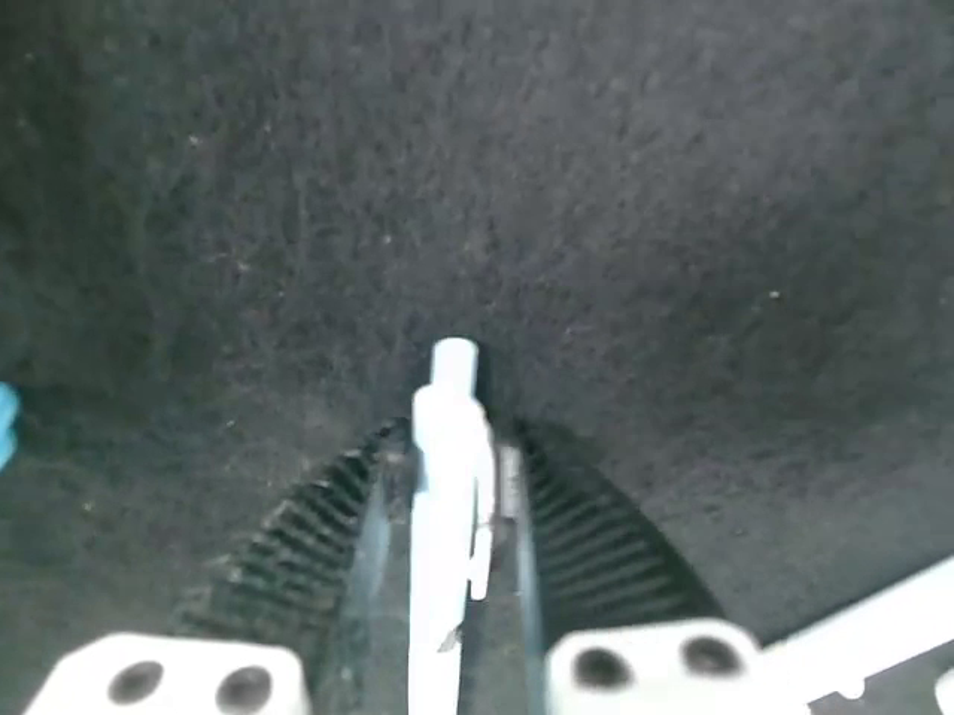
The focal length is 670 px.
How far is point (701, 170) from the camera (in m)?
0.100
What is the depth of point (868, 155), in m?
0.097
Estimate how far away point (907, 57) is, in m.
0.090
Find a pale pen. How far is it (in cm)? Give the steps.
Pixel: (446, 566)
Edges: (410, 526), (490, 527)
Size in pixels = sqrt((490 - 410)**2 + (527 - 526)**2) = 80 px
Actual size ~ 1.5 cm
Depth = focal length * actual size / size in pixels = 670 * 1.5 / 80 = 12.6 cm
